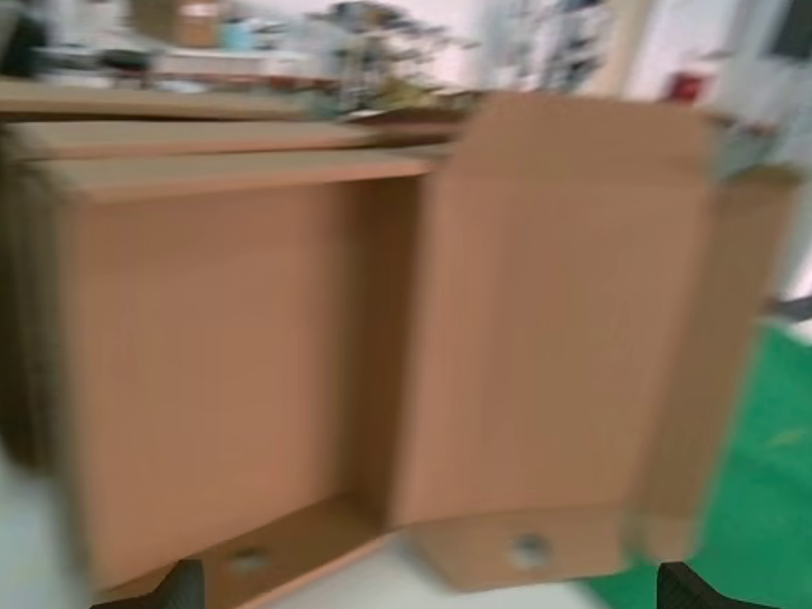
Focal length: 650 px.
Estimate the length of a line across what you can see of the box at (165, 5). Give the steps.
Real size ~ 41.2 cm
Edge pixels: (128, 3), (221, 9)
Size in the image = sqrt((221 - 128)**2 + (9 - 3)**2) = 93 px
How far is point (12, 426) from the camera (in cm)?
40.7
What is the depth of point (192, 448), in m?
0.351
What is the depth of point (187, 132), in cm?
31.5
